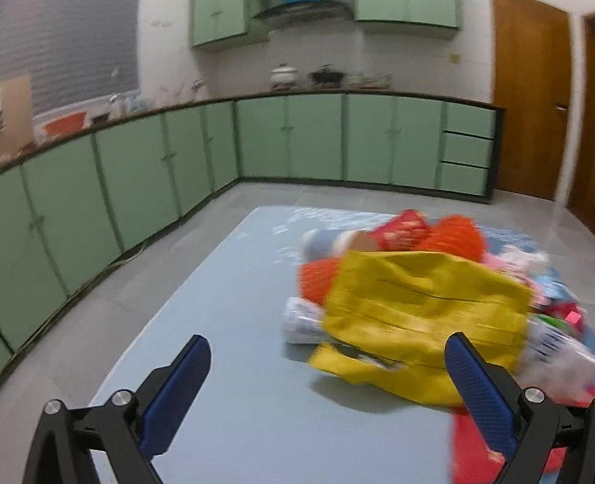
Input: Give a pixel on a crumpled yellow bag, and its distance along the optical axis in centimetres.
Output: (422, 319), 22 centimeters
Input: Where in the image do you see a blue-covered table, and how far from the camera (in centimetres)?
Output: (244, 403), 22 centimeters
